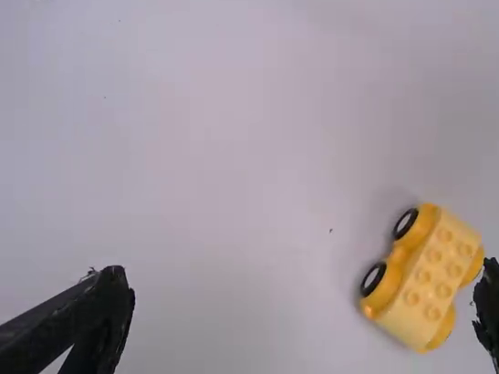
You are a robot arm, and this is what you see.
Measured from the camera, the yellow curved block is 23.5 cm away.
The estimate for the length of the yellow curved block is 8.9 cm.
